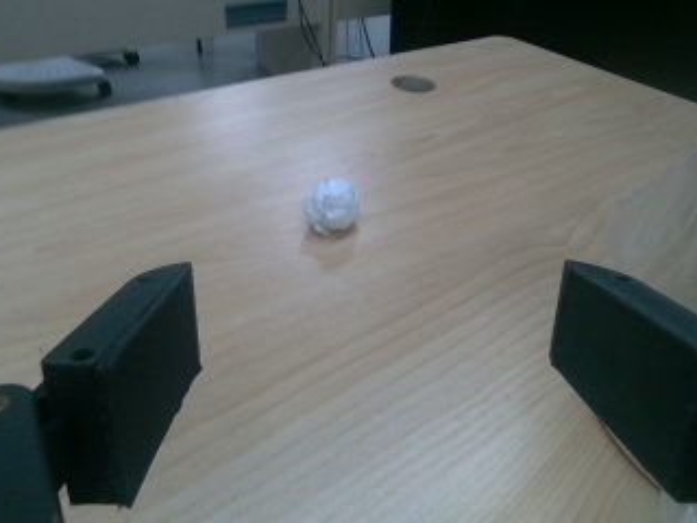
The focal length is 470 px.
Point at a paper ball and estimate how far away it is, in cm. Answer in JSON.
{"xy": [332, 203], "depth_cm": 29.6}
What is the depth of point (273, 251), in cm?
29.5
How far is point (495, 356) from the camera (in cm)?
24.0
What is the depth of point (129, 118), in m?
0.42
